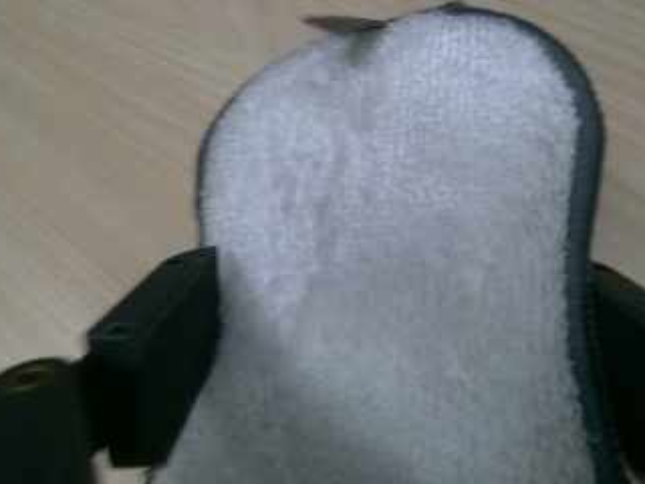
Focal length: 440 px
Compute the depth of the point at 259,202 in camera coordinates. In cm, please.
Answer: 9.9 centimeters
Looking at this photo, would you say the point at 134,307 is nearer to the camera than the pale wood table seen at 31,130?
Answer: Yes
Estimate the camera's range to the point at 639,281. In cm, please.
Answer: 10.7 centimeters
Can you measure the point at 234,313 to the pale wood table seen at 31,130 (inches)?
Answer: 4.0 inches
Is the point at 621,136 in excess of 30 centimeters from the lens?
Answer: No
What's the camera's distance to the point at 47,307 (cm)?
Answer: 11.8 centimeters
